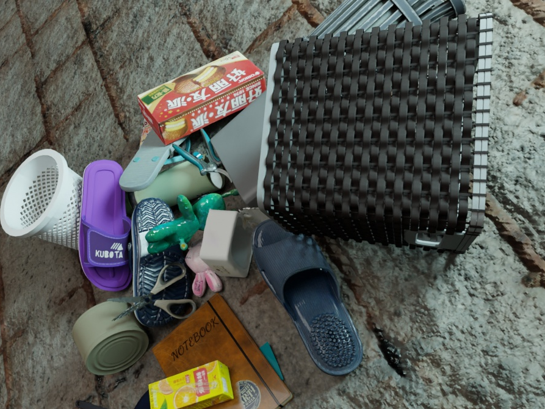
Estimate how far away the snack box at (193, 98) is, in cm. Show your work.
Edge pixels: (146, 124), (260, 69)
Physical size across the line of sight ≈ 25.3 cm
Size in pixels = sqrt((260 - 146)^2 + (124 - 69)^2) = 127 px
Focal length ≈ 560 px
Depth = focal length * physical size / size in pixels = 560 * 25.3 / 127 = 111.6 cm
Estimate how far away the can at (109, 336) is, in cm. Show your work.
Edge pixels: (91, 308), (126, 369)
Physical size across the line of sight ≈ 13.2 cm
Size in pixels = sqrt((126 - 91)^2 + (369 - 308)^2) = 70 px
Depth = focal length * physical size / size in pixels = 560 * 13.2 / 70 = 105.6 cm
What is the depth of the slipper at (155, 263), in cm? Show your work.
Edge pixels: (159, 198), (163, 326)
Physical size across the line of sight ≈ 24.6 cm
Size in pixels = sqrt((163 - 159)^2 + (326 - 198)^2) = 128 px
Depth = focal length * physical size / size in pixels = 560 * 24.6 / 128 = 107.6 cm
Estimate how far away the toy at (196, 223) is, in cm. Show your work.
Edge pixels: (147, 251), (238, 192)
Physical size across the line of sight ≈ 19.4 cm
Size in pixels = sqrt((238 - 147)^2 + (251 - 192)^2) = 108 px
Depth = focal length * physical size / size in pixels = 560 * 19.4 / 108 = 100.6 cm
